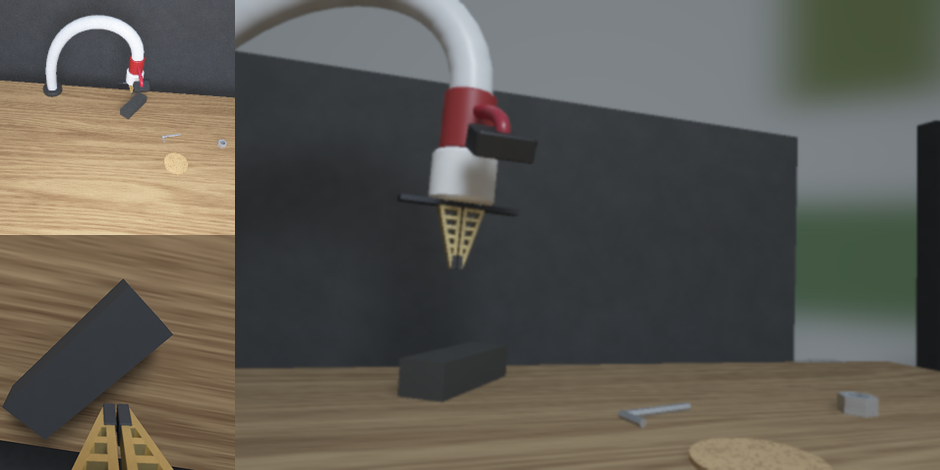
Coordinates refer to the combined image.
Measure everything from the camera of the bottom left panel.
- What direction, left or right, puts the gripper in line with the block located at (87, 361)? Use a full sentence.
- With respect to the fingers, the block located at (87, 361) is located on the left.
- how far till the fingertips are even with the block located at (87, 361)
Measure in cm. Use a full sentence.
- Along the gripper's pointing direction, the block located at (87, 361) lies ahead of the fingertips by 8.6 cm.
